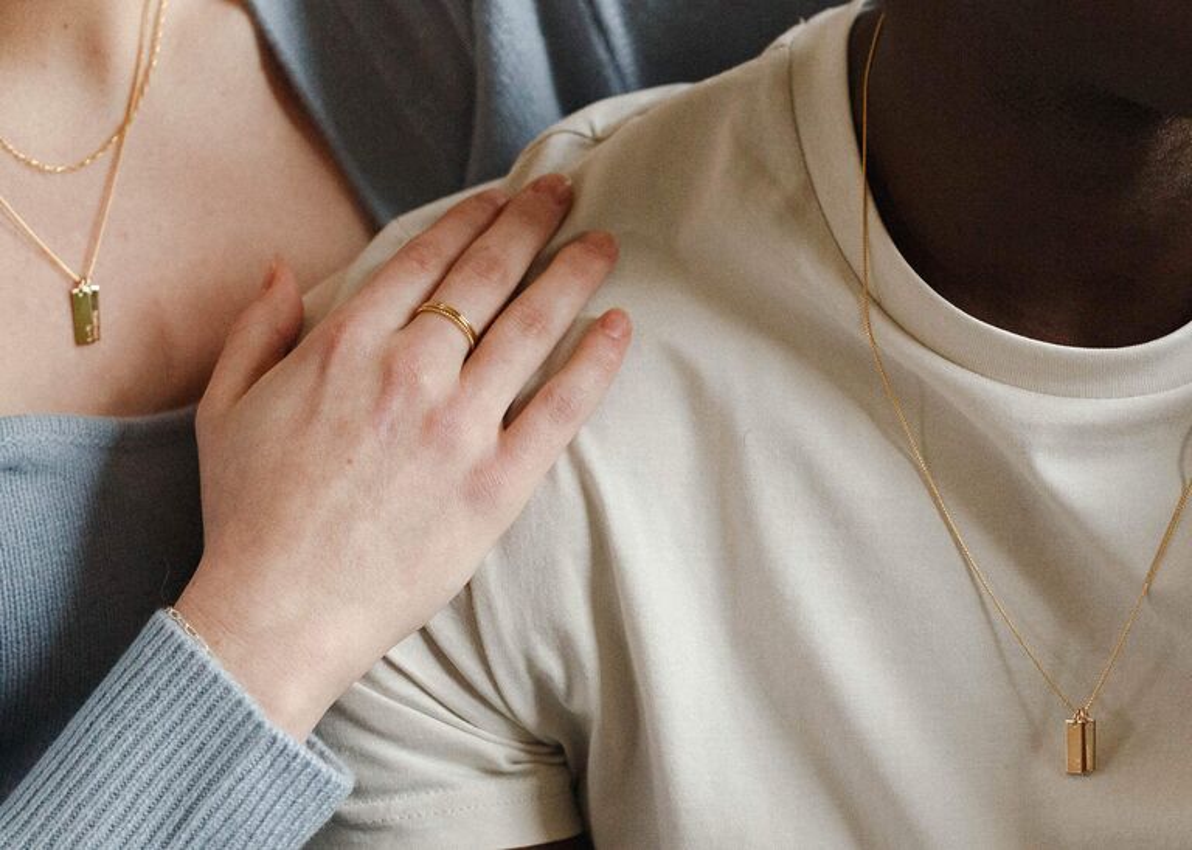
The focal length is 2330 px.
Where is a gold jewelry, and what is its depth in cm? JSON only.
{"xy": [1079, 714], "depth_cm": 71.4}
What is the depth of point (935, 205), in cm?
71.0
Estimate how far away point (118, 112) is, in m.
0.842
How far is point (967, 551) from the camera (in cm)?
72.4
